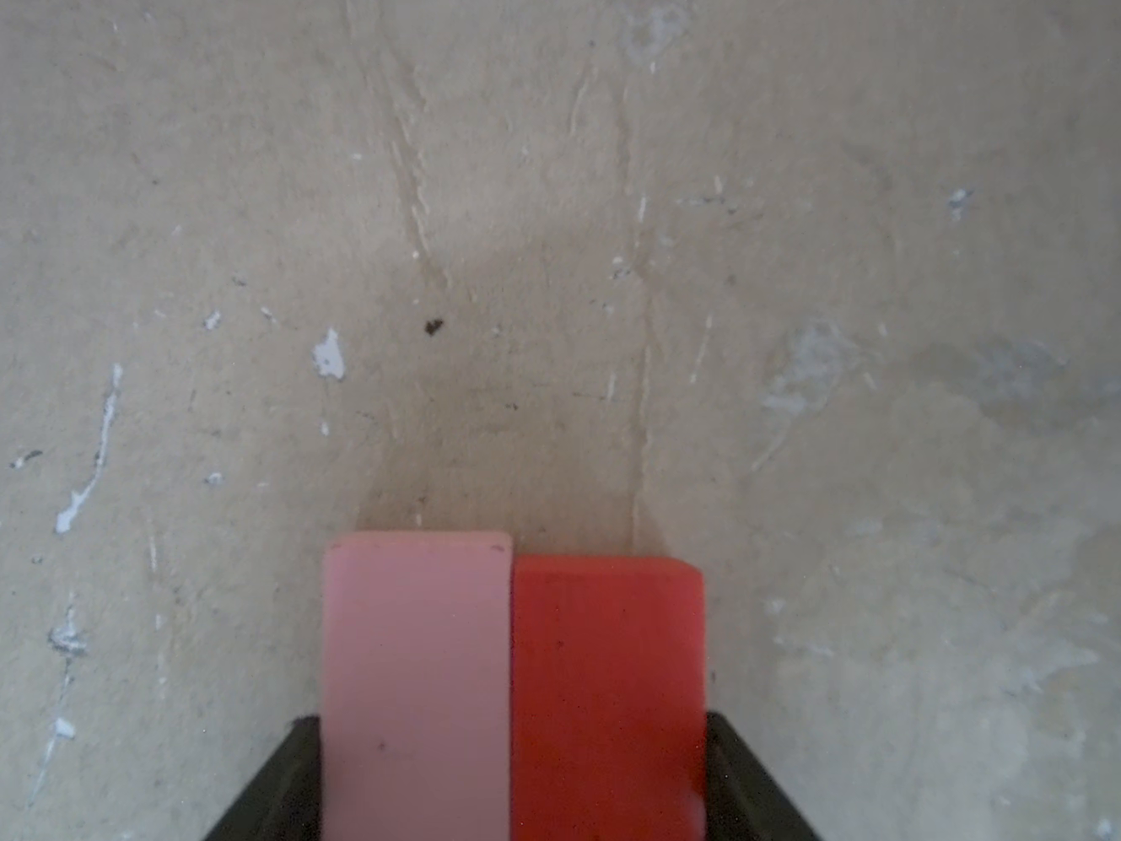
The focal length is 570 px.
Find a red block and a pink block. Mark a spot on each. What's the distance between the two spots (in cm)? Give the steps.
Red block: pixel (608, 617), depth ~ 8.7 cm
Pink block: pixel (417, 590), depth ~ 8.7 cm
Gap in the image plane ~ 2.9 cm
Depth gap = 8.7 - 8.7 = 0.0 cm
Straight-line distance = sqrt(gap in the image plane**2 + depth gap**2) = sqrt(2.9**2 + 0.0**2) = 2.9 cm
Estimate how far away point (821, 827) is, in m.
0.100
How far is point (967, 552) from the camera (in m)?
0.103
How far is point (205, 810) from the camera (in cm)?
10.2
